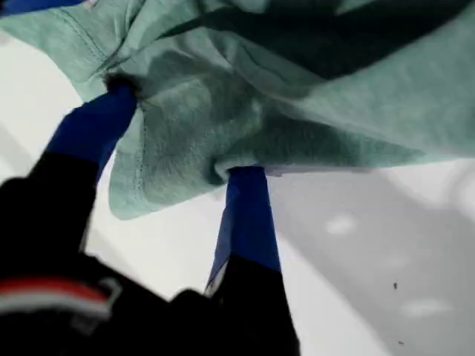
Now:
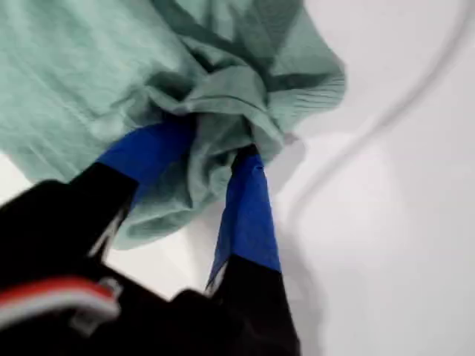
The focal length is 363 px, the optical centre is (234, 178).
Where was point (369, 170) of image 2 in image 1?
out of view
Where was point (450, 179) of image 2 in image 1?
out of view
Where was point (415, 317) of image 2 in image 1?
out of view
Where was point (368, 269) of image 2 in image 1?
out of view
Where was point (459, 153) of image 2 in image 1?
out of view
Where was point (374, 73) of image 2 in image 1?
out of view
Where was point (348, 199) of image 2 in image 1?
out of view
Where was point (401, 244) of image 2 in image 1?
out of view
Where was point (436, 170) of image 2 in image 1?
out of view
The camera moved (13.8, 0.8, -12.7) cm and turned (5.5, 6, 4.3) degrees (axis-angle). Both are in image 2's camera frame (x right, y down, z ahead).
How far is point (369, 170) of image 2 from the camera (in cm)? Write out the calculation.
Match in image 1: out of view, so can't triangulate
Depth by eye: about 18.7 cm
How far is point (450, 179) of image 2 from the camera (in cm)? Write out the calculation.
Match in image 1: out of view, so can't triangulate
Depth by eye: about 17.8 cm
